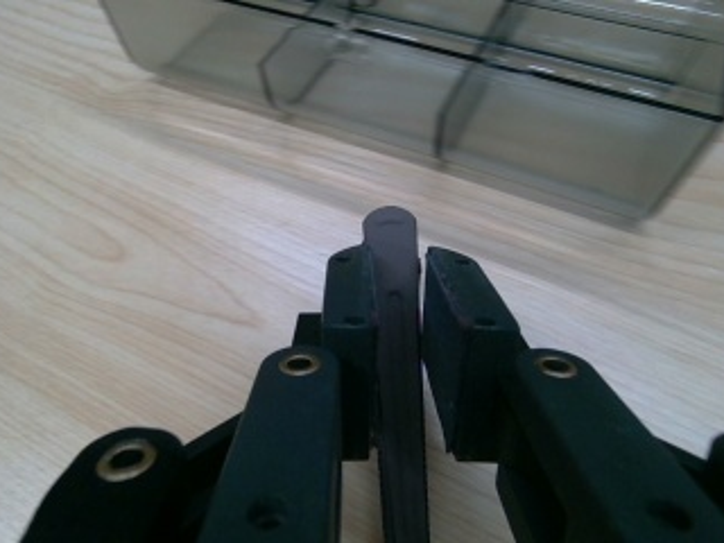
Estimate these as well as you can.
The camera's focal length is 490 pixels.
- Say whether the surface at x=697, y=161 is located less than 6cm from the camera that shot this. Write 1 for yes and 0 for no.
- 0
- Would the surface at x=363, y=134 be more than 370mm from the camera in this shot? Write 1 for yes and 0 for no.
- 0
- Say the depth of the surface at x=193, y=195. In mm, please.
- Approximately 157mm.
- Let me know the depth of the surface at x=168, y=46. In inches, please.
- Somewhere near 6.8in.
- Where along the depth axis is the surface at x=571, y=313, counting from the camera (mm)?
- I'd estimate 129mm.
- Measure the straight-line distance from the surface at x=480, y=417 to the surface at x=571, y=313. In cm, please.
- Close to 6.4cm.
